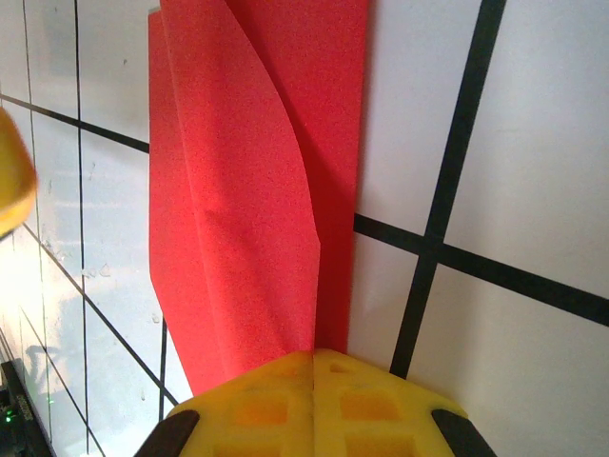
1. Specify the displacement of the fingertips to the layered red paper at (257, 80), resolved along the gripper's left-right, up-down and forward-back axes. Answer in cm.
left: 1.4 cm; up: 6.5 cm; forward: 3.2 cm
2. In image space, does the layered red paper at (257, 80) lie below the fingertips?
no
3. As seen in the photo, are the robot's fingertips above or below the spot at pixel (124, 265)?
below
